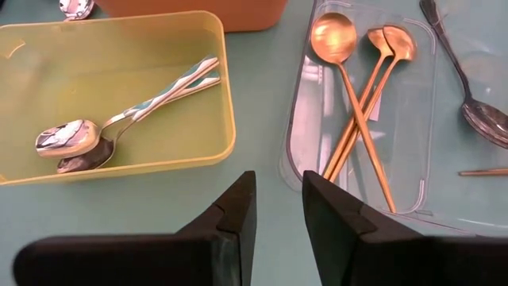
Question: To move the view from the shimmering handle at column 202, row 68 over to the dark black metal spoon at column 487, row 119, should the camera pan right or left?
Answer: Right.

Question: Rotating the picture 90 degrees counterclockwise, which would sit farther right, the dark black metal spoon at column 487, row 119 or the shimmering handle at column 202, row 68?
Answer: The dark black metal spoon.

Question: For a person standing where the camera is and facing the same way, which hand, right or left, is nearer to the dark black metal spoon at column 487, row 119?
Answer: Right.

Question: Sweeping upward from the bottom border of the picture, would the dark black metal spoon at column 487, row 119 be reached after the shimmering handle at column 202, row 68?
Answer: No.

